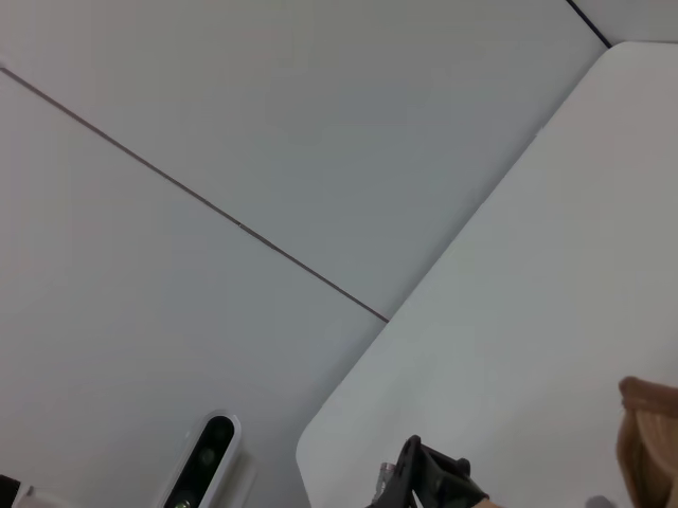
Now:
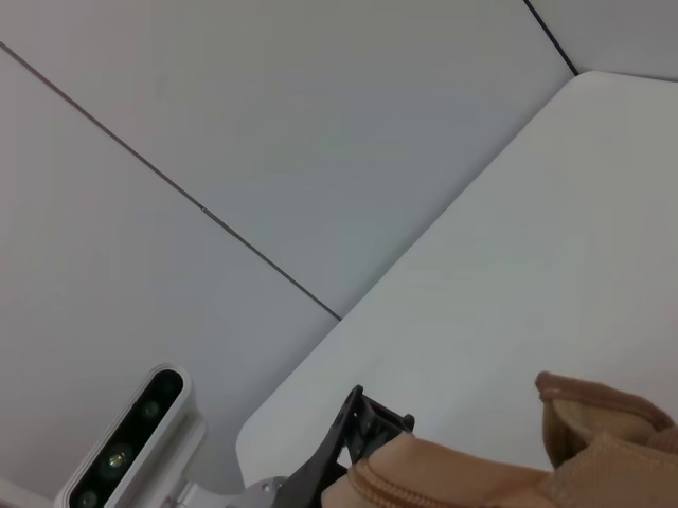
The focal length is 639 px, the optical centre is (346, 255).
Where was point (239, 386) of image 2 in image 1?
[292, 396]
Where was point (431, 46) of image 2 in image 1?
[453, 35]
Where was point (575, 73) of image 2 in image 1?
[608, 46]
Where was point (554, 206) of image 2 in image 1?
[598, 190]
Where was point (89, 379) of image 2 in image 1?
[146, 402]
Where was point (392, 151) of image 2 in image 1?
[423, 147]
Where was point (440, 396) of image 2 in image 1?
[496, 397]
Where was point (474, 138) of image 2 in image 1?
[506, 124]
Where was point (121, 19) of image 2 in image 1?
[139, 48]
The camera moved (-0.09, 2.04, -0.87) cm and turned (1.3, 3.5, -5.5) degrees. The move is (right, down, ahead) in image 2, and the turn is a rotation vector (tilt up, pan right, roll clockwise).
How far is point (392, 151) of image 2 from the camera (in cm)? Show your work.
Match in image 1: (423, 147)
Lens distortion: small
With the camera's turn undone = (423, 147) rotated by (-1.3, -3.5, 5.5) degrees = (393, 168)
Shift in y = 168 - 151 = 17 px
Pixels from centre = 168 - 255 = -87 px
Depth = (focal length * move down - pixels from centre * move ahead) / shift = (639 * 2.04 - (-87) * (-0.87)) / 17 = (1303.56 - 75.69) / 17 = 1227.87 / 17 = 72.2 cm
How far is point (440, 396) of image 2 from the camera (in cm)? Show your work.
Match in image 1: (496, 397)
Lens distortion: small
With the camera's turn undone = (496, 397) rotated by (-1.3, -3.5, 5.5) degrees = (441, 422)
Shift in y = 422 - 396 = 26 px
Pixels from centre = 422 - 255 = 167 px
Depth = (focal length * move down - pixels from centre * move ahead) / shift = (639 * 2.04 - 167 * (-0.87)) / 26 = (1303.56 - (-145.29)) / 26 = 1448.85 / 26 = 55.7 cm
